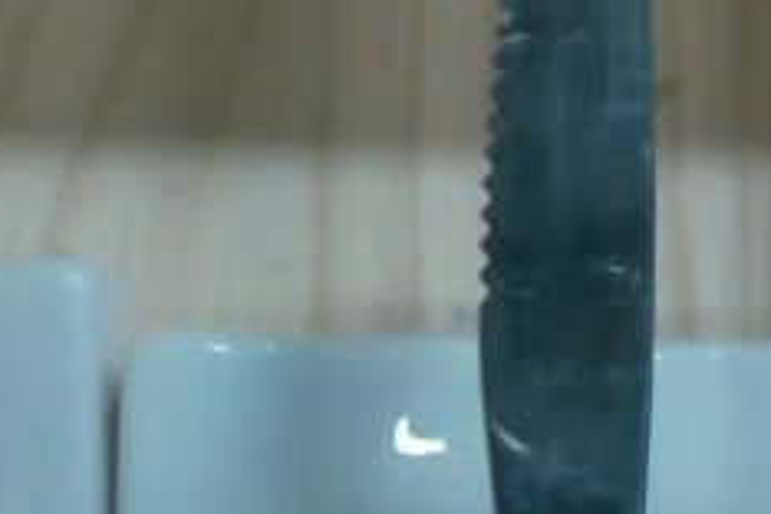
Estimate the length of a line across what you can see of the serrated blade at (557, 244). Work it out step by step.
True size ≈ 1.4 cm
Opposite edges: (482, 243), (653, 246)
Size in pixels = √((653 − 482)² + (246 − 243)²) = 171 px
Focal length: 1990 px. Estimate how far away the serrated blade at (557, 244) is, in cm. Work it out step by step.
Depth = focal length × true size ÷ size in pixels = 1990 × 1.4 ÷ 171 = 16.3 cm
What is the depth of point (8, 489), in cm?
28.3
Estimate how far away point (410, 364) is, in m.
0.276
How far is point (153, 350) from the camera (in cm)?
28.1
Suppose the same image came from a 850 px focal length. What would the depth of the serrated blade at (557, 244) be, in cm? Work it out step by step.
Depth = focal length × true size ÷ size in pixels = 850 × 1.4 ÷ 171 = 7.0 cm
